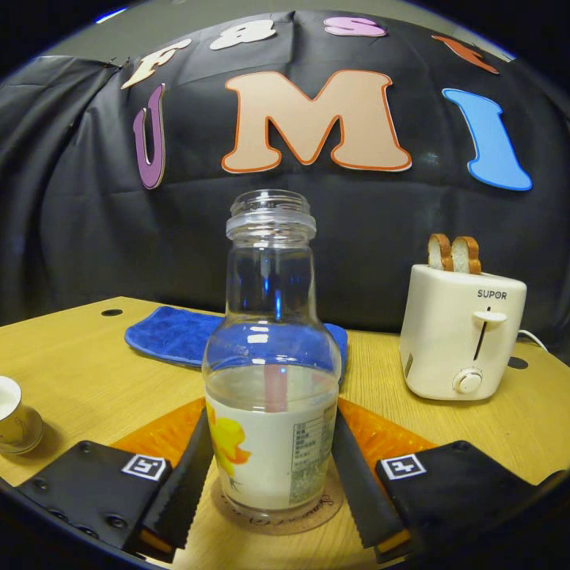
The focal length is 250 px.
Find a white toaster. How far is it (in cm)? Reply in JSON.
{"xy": [463, 305], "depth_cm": 19.8}
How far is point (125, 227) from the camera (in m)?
0.599
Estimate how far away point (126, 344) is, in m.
0.379
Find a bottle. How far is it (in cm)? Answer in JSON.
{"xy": [270, 362], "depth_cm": 9.6}
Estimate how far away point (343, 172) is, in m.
0.406
